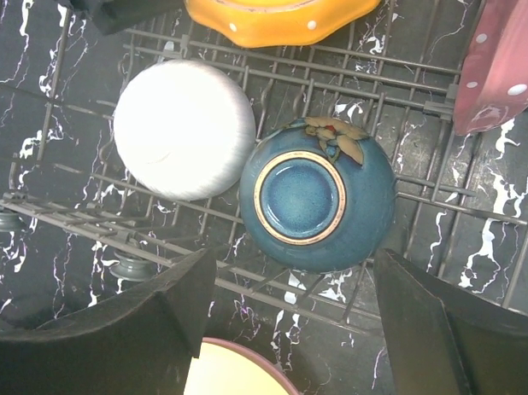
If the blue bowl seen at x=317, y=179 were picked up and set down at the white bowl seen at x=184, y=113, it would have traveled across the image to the left.
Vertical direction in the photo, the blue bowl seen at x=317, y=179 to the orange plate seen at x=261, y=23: up.
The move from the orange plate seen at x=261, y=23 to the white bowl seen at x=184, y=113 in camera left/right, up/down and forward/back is 5.5cm left, 6.2cm down and 0.3cm forward.
